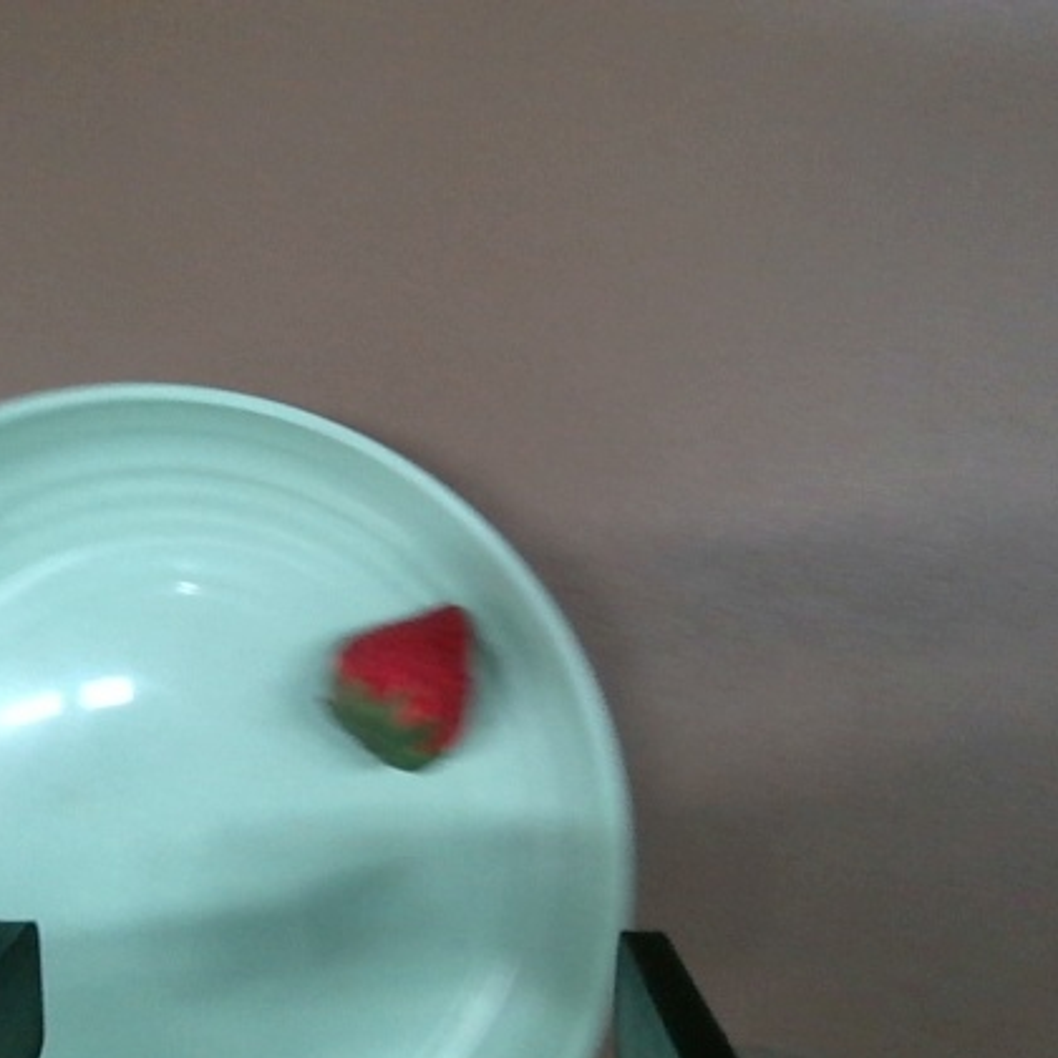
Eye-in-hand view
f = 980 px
Input: Find the plate @ (11, 686) in the image. Is the strawberry @ (401, 678) to the right or left of it?
Output: Right
Input: Is the strawberry @ (401, 678) too wide to fit between the fingers when they open to 10 mm?
Output: Yes
